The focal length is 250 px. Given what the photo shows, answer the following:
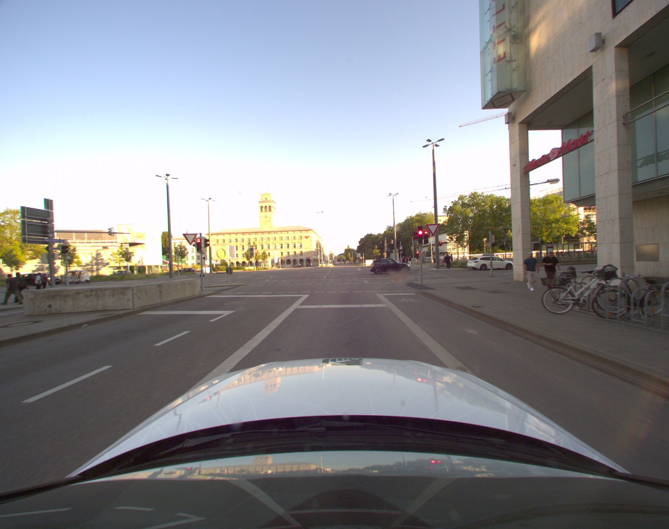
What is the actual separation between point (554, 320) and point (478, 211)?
8482cm

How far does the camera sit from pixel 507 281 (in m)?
14.9

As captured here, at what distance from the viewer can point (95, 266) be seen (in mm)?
65398

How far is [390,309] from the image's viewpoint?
8063 millimetres

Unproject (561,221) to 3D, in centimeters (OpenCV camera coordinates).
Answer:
(6002, -1106, 6752)

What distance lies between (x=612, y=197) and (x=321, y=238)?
189 feet

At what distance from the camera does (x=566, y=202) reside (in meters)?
15.4

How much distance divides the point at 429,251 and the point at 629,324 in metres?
73.8

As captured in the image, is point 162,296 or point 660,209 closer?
point 162,296

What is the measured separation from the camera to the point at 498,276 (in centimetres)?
1923

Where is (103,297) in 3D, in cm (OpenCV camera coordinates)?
(-790, 114, 839)

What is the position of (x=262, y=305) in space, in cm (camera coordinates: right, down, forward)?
(-290, 157, 945)

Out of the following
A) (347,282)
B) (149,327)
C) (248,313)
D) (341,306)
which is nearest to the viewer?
(149,327)

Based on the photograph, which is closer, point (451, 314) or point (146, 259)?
point (451, 314)

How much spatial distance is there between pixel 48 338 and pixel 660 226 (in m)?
24.4

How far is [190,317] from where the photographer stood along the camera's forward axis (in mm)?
7458

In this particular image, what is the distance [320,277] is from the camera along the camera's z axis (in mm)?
24364

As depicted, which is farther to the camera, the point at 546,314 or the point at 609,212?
the point at 609,212

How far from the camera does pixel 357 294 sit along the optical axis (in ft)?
39.6

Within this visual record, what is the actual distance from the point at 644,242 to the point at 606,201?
23.9ft

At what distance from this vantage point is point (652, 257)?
13.3 meters

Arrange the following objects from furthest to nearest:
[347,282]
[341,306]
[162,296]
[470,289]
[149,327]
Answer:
[347,282] → [470,289] → [162,296] → [341,306] → [149,327]

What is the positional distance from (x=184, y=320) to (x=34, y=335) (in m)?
2.77
